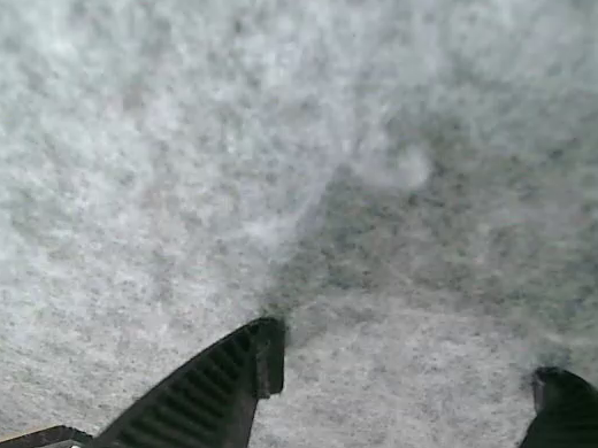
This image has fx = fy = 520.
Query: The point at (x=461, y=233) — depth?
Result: approximately 0.101 m
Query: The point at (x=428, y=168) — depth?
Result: approximately 0.094 m
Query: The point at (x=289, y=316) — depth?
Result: approximately 0.124 m
